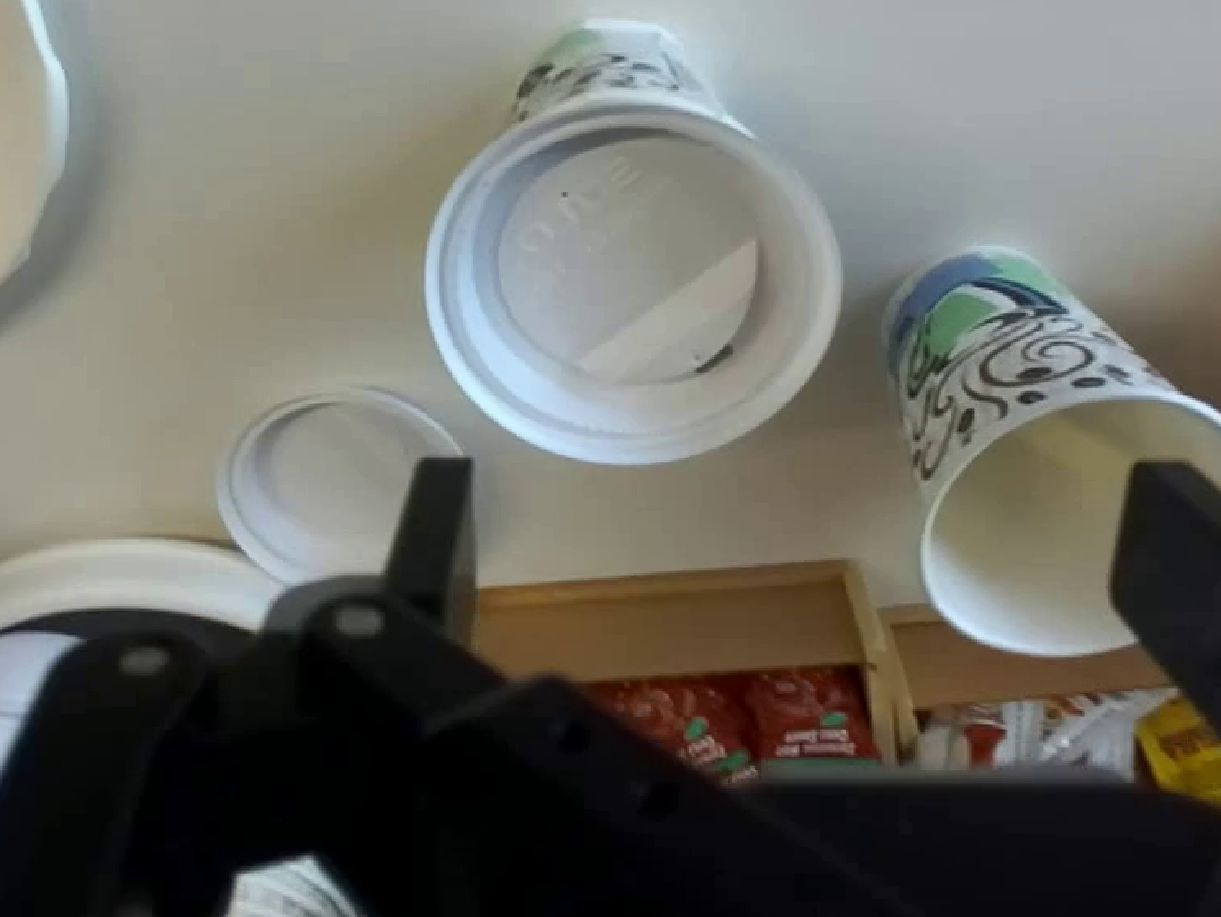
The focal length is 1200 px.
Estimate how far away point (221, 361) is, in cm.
42.0
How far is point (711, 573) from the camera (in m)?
0.467
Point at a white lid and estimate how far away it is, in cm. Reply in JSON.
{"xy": [315, 475], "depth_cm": 44.1}
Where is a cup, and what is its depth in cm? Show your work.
Position in the image: (1035, 402)
Edges: (925, 590), (1126, 343)
Size in pixels = √((1126 − 925)² + (590 − 343)²) = 318 px
Physical size ≈ 8.6 cm
Depth = focal length × physical size ÷ size in pixels = 1200 × 8.6 ÷ 318 = 32.5 cm
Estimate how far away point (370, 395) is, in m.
0.420
